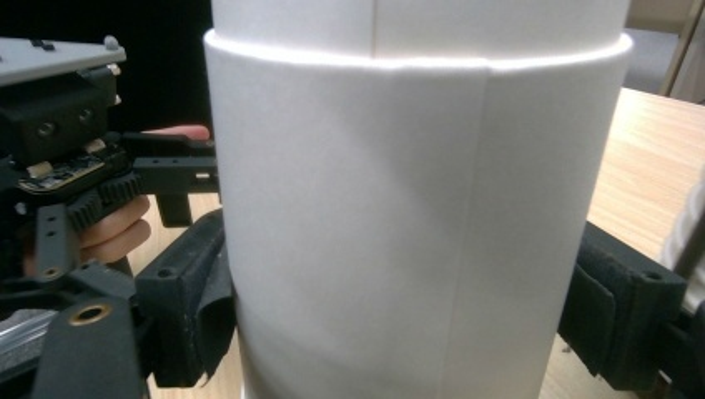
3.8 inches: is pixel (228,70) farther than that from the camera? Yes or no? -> no
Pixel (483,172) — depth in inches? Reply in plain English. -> Around 1.7 inches.
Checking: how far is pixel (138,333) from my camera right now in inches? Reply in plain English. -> Estimated at 2.4 inches.
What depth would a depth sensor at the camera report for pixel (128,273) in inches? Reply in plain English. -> 8.9 inches, roughly.
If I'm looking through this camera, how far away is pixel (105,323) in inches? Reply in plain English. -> Approximately 2.3 inches.
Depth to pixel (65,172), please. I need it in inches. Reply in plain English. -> It's roughly 6.6 inches from the lens.
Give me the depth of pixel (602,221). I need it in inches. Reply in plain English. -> 10.8 inches.
